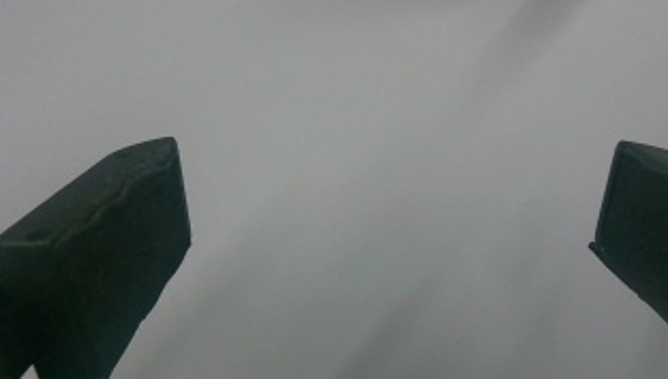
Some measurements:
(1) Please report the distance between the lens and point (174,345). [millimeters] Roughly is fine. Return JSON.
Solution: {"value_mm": 149}
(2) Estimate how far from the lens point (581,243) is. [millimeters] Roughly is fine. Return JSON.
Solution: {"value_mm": 146}
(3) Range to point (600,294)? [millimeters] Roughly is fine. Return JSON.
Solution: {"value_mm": 135}
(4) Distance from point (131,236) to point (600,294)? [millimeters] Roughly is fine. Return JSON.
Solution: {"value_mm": 129}
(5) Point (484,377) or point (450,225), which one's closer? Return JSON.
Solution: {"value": "point (484,377)"}
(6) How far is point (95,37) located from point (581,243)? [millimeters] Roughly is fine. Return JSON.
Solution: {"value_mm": 260}
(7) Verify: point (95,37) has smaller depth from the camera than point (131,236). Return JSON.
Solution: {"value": false}
